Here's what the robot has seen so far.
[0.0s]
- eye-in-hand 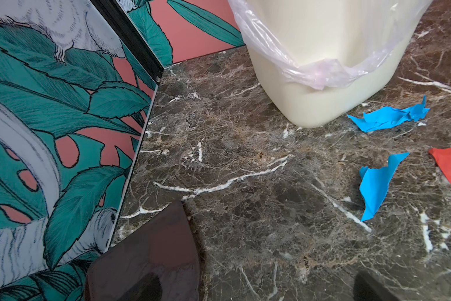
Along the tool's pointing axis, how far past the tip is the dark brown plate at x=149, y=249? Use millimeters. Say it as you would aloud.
one hundred forty-seven millimetres
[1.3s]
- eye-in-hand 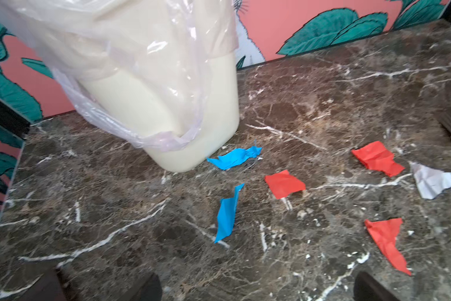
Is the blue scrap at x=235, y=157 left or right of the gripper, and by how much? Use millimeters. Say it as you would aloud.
thirty-three millimetres to the left
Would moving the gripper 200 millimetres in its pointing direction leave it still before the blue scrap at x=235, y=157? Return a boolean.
true
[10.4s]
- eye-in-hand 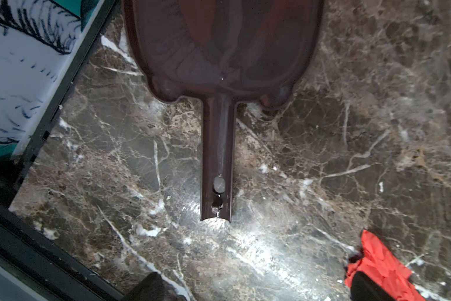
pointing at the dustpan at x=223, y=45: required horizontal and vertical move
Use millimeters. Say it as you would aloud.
twenty-six millimetres to the left, one hundred one millimetres up
